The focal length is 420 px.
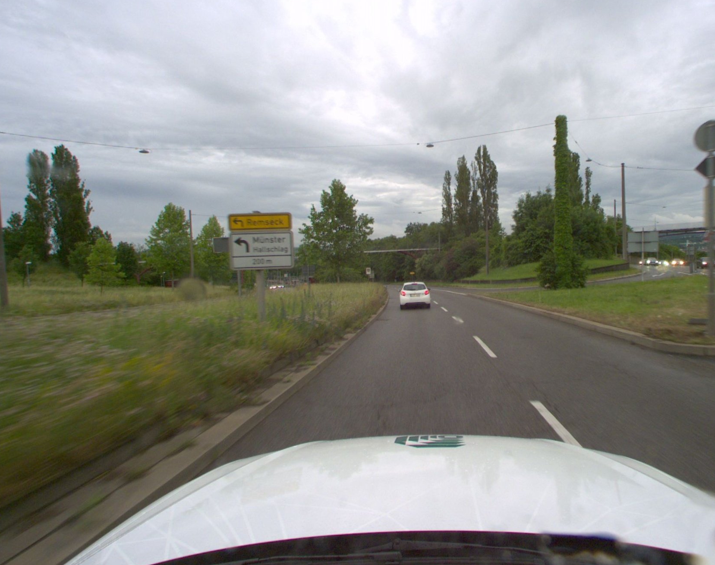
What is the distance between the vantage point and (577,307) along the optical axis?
46.8ft

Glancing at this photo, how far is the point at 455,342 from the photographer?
9.99m

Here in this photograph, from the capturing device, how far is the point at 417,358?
8.27 metres

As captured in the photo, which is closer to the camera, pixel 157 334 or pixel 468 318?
pixel 157 334

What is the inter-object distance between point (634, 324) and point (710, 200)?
372 cm

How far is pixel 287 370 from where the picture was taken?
7302 mm

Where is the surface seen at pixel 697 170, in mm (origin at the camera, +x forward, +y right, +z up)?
(7319, 6763, 2208)

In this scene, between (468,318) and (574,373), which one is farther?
(468,318)

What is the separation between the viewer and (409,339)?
10.9 m

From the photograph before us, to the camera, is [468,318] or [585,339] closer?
[585,339]

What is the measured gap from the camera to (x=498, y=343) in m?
9.39

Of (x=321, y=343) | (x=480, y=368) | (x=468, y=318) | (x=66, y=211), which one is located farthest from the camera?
(x=66, y=211)

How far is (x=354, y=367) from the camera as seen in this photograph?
25.5 feet

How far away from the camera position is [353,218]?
40.0 meters

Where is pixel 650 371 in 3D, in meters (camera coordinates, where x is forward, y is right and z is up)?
(5.92, 4.60, -1.39)

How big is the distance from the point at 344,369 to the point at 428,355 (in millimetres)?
1890

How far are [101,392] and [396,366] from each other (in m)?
4.83

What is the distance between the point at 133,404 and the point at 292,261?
5.03m

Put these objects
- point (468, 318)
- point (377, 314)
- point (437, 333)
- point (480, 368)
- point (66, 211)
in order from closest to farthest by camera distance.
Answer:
point (480, 368), point (437, 333), point (468, 318), point (377, 314), point (66, 211)

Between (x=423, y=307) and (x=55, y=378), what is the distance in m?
19.9

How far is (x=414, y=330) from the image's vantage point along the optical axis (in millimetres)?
12968

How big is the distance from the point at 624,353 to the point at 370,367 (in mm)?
4865

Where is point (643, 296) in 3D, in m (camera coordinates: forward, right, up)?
(15.33, 11.59, -0.59)
